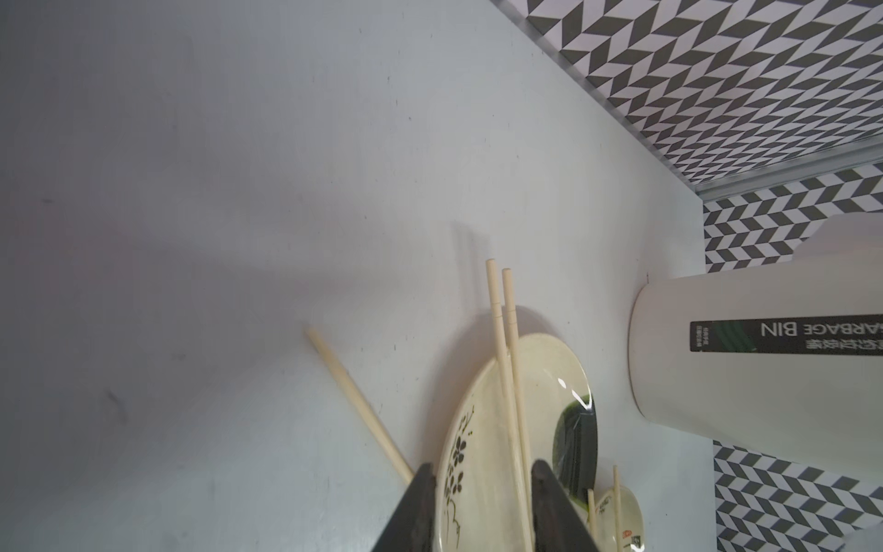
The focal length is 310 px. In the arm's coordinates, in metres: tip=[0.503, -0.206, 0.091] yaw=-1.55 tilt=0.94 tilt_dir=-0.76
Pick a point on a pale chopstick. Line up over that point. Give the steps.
Pale chopstick: at (338, 372)
Where the gripper would land: (372, 430)
Gap right in the picture ≈ -0.016 m
Gap up in the picture ≈ 0.024 m
Picture right, in the arm's axes = (cos(yaw), sin(yaw)) = (cos(-1.55), sin(-1.55)) = (0.021, -1.000)
Picture up, in the arm's axes = (-sin(yaw), cos(yaw)) = (1.000, 0.021)
Move = gap right × picture right + gap up × picture up = -0.016 × (0.021, -1.000) + 0.024 × (1.000, 0.021) = (0.024, 0.017) m
Goal = tip + move = (0.503, -0.206) + (0.024, 0.017) = (0.527, -0.189) m
Distance to move = √(0.024² + 0.017²) = 0.029 m
Lined up to begin with (within 0.02 m)? 0.029 ≥ 0.02, so no
